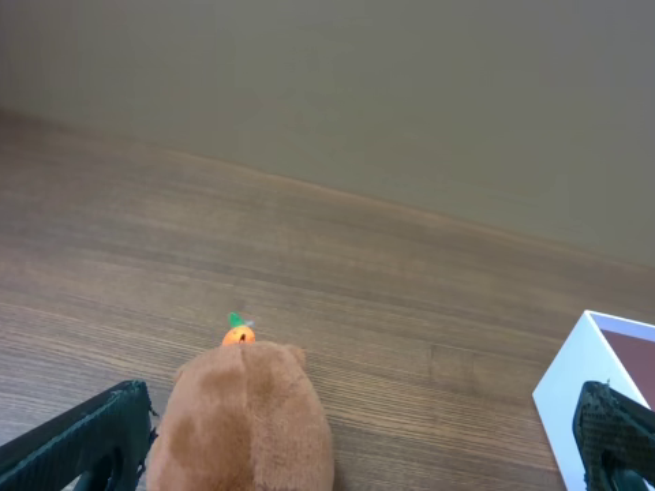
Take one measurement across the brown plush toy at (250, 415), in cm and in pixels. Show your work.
Actual size ≈ 7.4 cm
Opposite edges: (164, 415), (324, 415)
Size in pixels = 324 − 164 = 160 px
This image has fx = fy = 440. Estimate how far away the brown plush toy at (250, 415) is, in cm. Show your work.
Depth = focal length × actual size ÷ size in pixels = 440 × 7.4 ÷ 160 = 20.4 cm
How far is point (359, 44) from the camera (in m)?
0.521
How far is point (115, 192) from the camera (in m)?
0.474
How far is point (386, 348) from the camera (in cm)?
36.7
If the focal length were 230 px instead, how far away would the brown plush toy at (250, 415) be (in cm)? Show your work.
Depth = focal length × actual size ÷ size in pixels = 230 × 7.4 ÷ 160 = 10.6 cm
